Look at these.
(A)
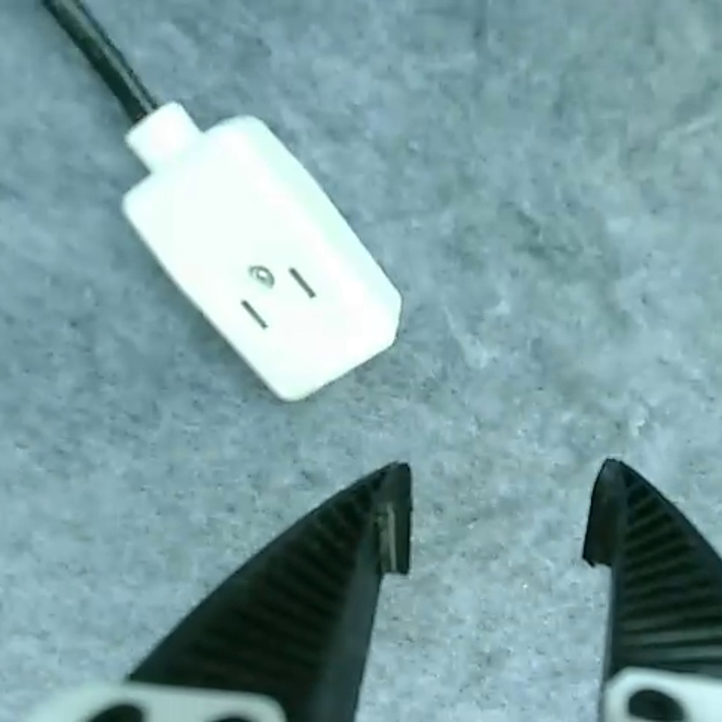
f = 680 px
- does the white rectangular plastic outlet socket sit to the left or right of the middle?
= left
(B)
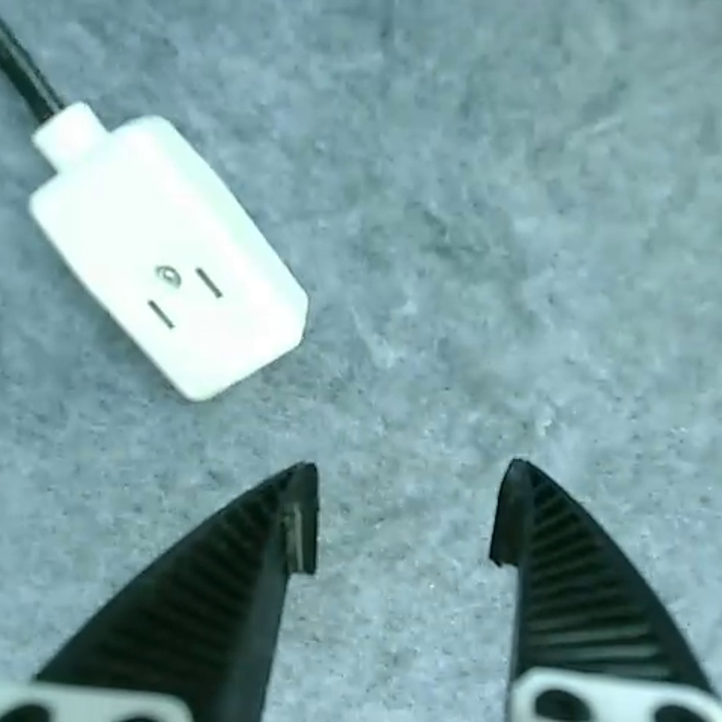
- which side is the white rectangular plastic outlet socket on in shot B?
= left
